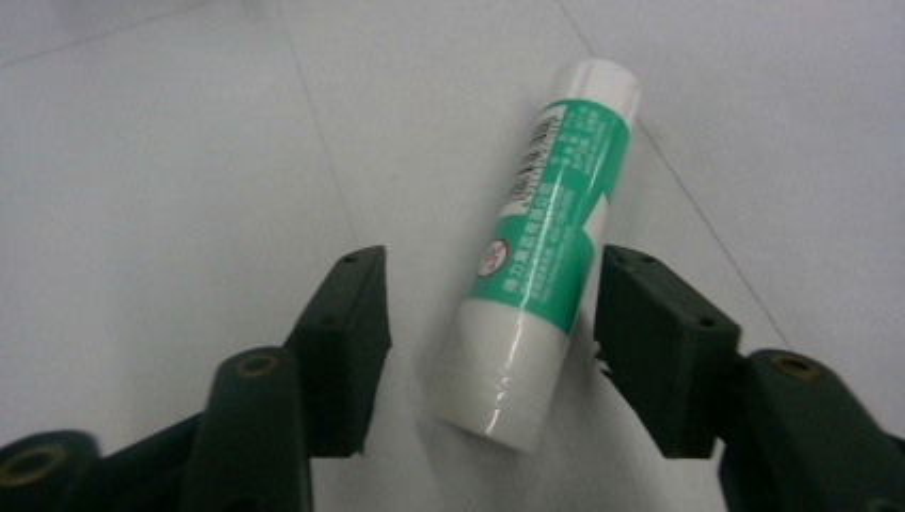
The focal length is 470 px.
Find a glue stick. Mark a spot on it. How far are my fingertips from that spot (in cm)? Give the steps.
Where the fingertips would meet: at (488, 282), depth: about 11.2 cm
Glue stick: at (506, 344), depth: about 9.3 cm
Ahead = object depth - fingertip depth = 9.3 - 11.2 = -1.9 cm
Right of the fingertips: about 0.2 cm
Down from the fingertips: about 1.1 cm
Straight-line distance = sqrt(ahead^2 + right^2 + down^2) = sqrt((-1.9)^2 + 0.2^2 + 1.1^2) = 2.2 cm
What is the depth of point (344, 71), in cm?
15.4
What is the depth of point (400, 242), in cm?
13.1
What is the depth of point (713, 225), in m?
0.13
